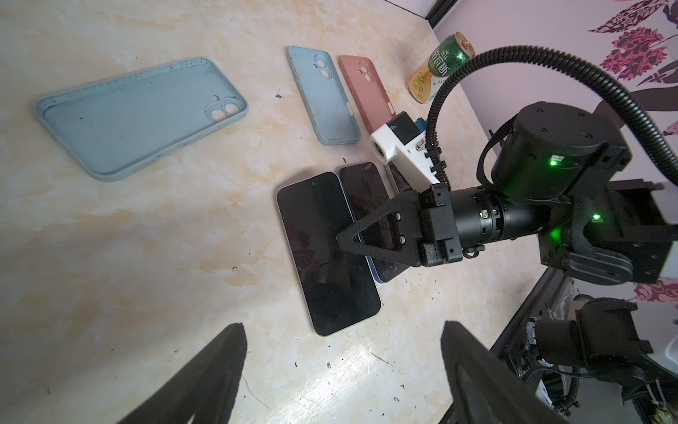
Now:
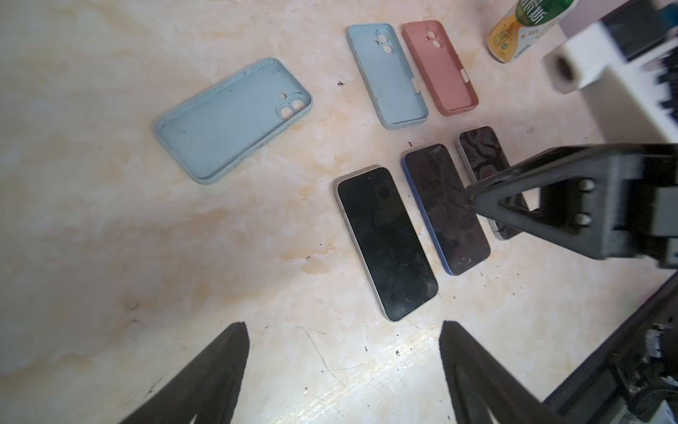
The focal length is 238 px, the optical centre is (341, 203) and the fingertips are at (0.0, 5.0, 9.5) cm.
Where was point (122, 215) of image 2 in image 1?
out of view
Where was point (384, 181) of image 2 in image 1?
[328, 188]
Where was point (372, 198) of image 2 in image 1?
[315, 205]
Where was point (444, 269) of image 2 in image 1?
[374, 277]
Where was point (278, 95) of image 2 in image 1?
[209, 96]
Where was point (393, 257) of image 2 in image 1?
[331, 266]
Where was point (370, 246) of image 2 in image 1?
[304, 255]
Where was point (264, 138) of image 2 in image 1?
[189, 137]
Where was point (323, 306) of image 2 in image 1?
[250, 320]
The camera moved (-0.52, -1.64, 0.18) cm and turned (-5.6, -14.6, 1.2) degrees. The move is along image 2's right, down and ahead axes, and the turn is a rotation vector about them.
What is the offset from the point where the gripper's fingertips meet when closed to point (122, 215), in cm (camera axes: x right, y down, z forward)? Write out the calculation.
In image 1: out of view, so can't triangulate
Estimated depth ~ 19.8 cm
Right of the camera = (x - centre x) * depth / focal length = (122 - 341) * 19.8 / 238 = -18.2 cm
Down from the camera = (y - centre y) * depth / focal length = (215 - 203) * 19.8 / 238 = 1.0 cm
Offset = (right, down, depth) - fingertips = (-18.2, 1.0, 19.8) - (0.0, 5.0, 9.5) = (-18.2, -4.0, 10.3) cm
Between the fingers? no
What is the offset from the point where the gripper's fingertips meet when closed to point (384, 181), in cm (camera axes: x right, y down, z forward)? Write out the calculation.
In image 1: (328, 188)
Lens distortion: small, but non-square pixels can throw off triangulation
Estimated depth ~ 27.2 cm
Right of the camera ~ 4.9 cm
Down from the camera ~ -2.3 cm
Offset = (right, down, depth) - fingertips = (4.9, -2.3, 27.2) - (0.0, 5.0, 9.5) = (4.9, -7.3, 17.7) cm
Between the fingers? no
